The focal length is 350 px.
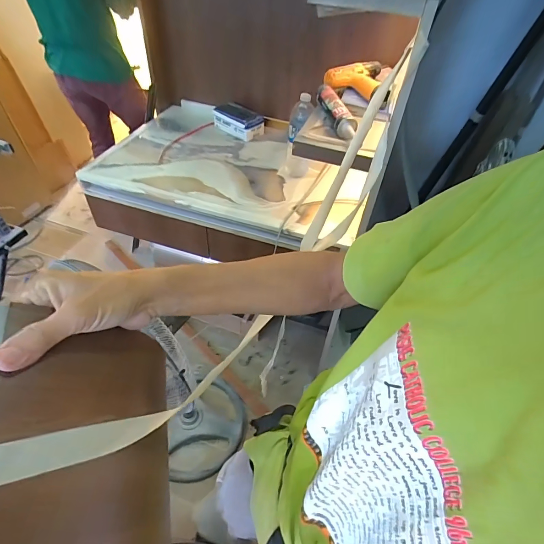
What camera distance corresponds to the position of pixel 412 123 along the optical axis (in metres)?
1.176

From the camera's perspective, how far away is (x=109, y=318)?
29.4 centimetres

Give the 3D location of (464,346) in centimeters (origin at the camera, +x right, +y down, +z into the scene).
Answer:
(11.2, 4.3, 20.1)

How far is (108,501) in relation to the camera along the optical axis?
26.3cm

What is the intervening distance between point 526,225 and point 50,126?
8.545 ft

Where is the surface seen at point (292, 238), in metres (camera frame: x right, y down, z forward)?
(0.061, -0.098, 1.035)

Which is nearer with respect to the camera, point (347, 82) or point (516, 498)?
point (516, 498)

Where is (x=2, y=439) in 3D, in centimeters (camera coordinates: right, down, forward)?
(-17.7, 11.0, 23.1)

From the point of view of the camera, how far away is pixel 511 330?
0.593 ft

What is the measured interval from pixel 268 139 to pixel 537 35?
0.840 meters

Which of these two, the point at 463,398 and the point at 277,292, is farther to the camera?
the point at 277,292

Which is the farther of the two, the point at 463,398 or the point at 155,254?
the point at 155,254

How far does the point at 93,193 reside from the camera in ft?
3.792

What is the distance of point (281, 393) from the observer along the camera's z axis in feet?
5.032

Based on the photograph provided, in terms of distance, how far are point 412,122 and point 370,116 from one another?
66.2 centimetres

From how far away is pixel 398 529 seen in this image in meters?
0.228

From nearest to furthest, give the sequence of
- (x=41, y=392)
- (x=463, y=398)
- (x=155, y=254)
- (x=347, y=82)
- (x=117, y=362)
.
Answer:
(x=463, y=398) → (x=41, y=392) → (x=117, y=362) → (x=347, y=82) → (x=155, y=254)

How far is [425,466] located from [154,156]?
1.295 m

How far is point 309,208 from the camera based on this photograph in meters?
1.053

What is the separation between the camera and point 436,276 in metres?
0.242

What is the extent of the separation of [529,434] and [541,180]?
0.148m

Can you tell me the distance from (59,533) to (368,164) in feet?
2.553

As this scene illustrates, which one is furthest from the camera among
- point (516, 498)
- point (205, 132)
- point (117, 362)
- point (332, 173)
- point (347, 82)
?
point (205, 132)
